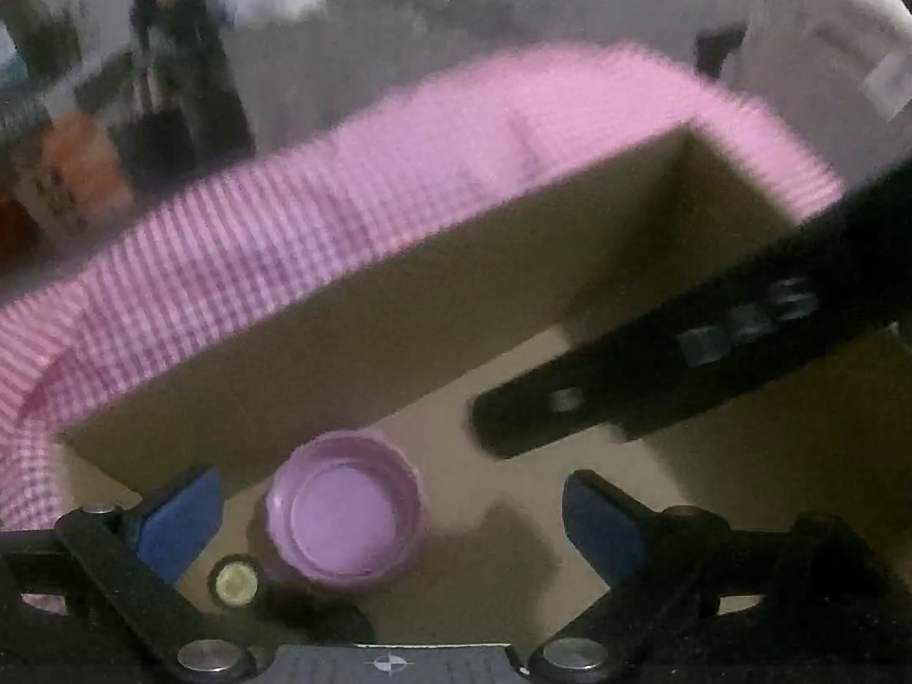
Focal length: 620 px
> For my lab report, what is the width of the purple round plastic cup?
6.9 cm.
